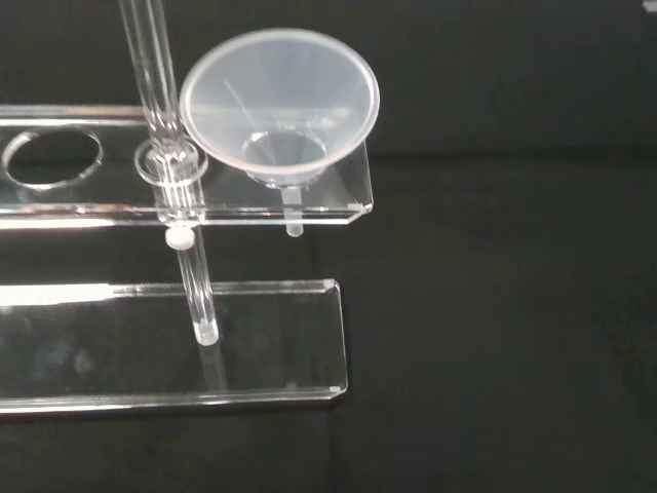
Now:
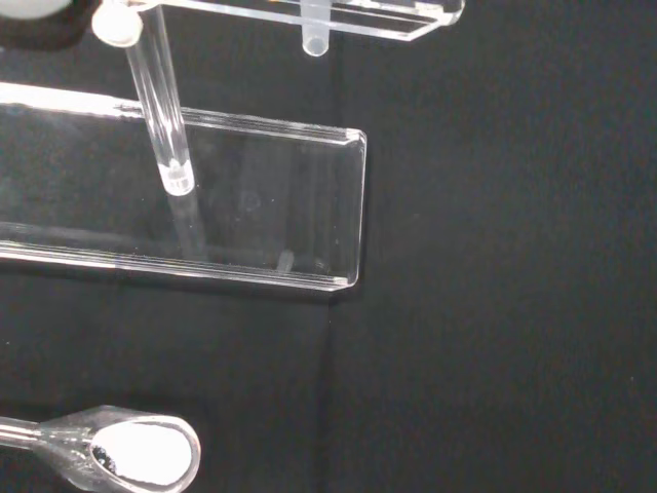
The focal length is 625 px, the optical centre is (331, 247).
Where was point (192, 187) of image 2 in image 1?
[217, 337]
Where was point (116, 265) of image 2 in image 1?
[165, 403]
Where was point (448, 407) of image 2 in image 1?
[429, 474]
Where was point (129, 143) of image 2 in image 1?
[167, 313]
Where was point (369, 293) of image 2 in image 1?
[357, 395]
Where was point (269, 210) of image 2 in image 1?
[274, 346]
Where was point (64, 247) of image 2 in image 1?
[127, 395]
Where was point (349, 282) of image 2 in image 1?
[342, 389]
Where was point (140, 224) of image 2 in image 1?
[181, 370]
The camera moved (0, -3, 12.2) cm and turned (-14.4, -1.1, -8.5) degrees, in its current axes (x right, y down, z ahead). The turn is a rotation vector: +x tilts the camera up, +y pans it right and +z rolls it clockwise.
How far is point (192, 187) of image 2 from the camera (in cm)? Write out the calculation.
Same point in image 1: (217, 337)
Lens distortion: small
Corrected for the turn = (217, 337) rotated by (14.4, 1.1, 8.5) degrees = (229, 163)
Disparity in x = 229 - 192 = 37 px
Pixels from centre = 229 - 331 = -102 px
Depth = (focal length * move right - pixels from centre * move ahead) / disparity = (625 * 0 - (-102) * 12.2) / 37 = (0 - (-1244.4)) / 37 = 1244.4 / 37 = 33.6 cm
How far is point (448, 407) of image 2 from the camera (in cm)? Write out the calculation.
Same point in image 1: (429, 474)
Lens distortion: small
Corrected for the turn = (429, 474) rotated by (14.4, 1.1, 8.5) degrees = (414, 321)
Disparity in y = 321 - 407 = -86 px
Pixels from centre = 321 - 247 = 74 px
Depth = (focal length * move down - pixels from centre * move ahead) / disparity = (625 * (-3) - 74 * 12.2) / (-86) = (-1875 - 902.8) / (-86) = -2777.8 / (-86) = 32.3 cm
